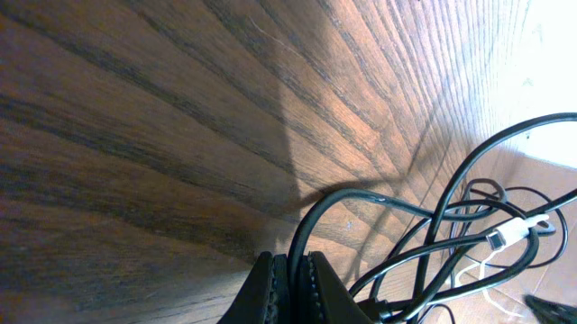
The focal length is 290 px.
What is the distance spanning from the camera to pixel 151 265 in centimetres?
6.7

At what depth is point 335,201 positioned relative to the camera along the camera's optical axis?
113 millimetres

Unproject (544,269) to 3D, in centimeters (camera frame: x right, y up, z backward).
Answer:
(70.4, -29.6, -80.3)

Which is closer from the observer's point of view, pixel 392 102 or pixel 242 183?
pixel 242 183

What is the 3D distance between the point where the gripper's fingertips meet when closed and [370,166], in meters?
0.06

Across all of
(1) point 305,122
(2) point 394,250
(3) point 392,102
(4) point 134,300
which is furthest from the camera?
(2) point 394,250

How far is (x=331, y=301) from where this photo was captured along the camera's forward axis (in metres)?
0.06

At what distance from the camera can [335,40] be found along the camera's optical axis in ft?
0.27

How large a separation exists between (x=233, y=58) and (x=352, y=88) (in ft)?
0.16

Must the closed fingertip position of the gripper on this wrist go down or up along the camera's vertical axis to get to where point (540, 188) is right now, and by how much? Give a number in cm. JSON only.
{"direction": "down", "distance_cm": 4.1}

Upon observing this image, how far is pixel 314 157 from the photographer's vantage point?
0.320ft

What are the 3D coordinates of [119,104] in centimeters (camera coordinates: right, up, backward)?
(-3.0, 1.0, -5.0)

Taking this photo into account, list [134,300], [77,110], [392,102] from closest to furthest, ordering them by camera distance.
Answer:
[77,110], [134,300], [392,102]

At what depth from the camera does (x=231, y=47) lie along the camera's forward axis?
61 mm

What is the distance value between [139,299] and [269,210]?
4.1 cm

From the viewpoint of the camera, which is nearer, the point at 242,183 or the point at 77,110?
the point at 77,110

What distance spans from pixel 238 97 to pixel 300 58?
0.070 ft

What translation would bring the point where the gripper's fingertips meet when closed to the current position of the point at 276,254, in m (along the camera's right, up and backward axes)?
(-0.004, 0.002, -0.007)

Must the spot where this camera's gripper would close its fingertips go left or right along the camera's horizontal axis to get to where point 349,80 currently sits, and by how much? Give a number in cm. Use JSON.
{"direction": "right", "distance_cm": 2.0}

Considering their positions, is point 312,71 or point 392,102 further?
point 392,102

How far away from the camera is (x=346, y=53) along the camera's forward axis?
89mm

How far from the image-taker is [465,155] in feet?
0.89

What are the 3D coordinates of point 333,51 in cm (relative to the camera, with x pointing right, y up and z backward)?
(1.2, 3.2, -8.4)

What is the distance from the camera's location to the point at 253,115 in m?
0.07

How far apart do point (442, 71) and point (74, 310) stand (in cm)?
17.1
